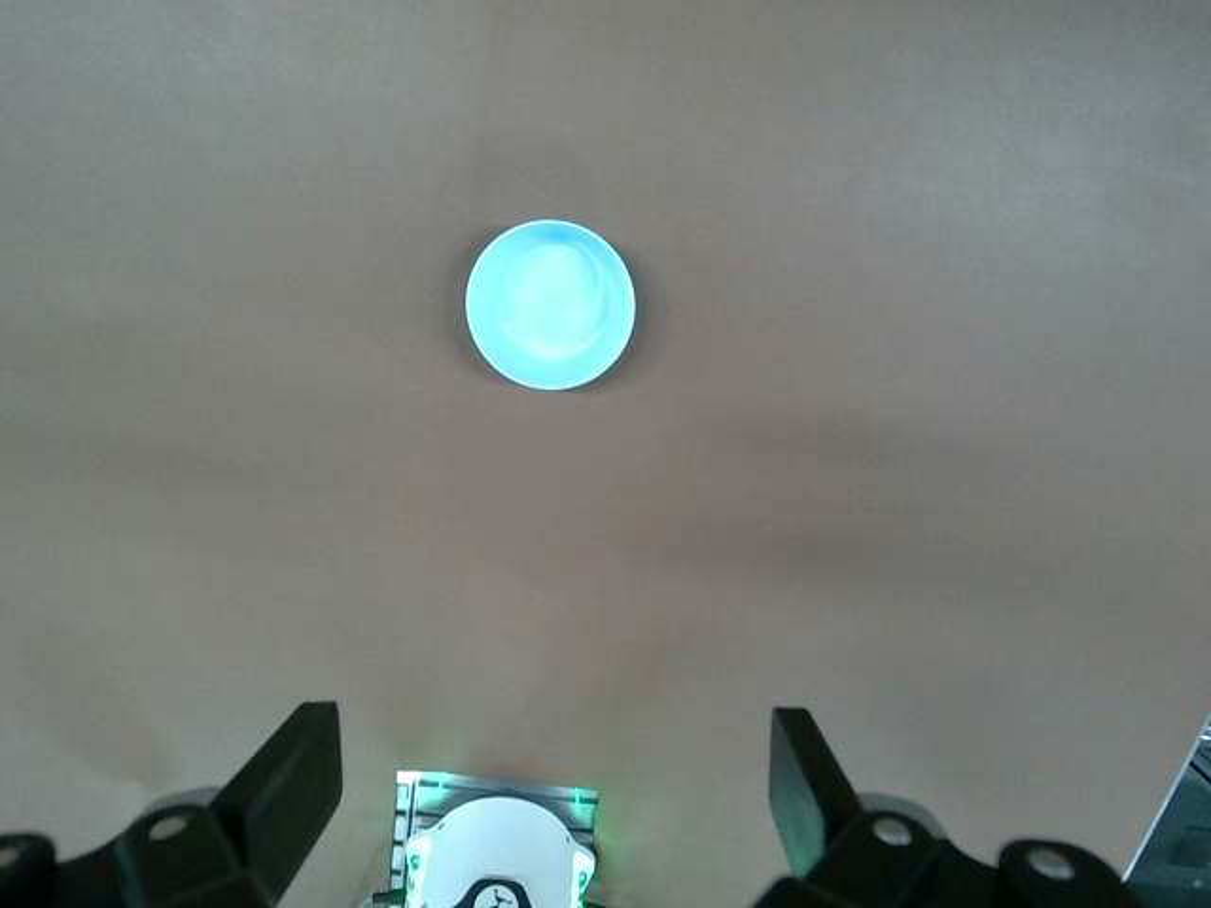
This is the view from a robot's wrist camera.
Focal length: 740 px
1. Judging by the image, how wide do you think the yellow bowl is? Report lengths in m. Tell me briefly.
I'd need a view that shows the yellow bowl, and this one doesn't.
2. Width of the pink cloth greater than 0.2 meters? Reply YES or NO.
I can't tell, because I don't see any pink cloth.
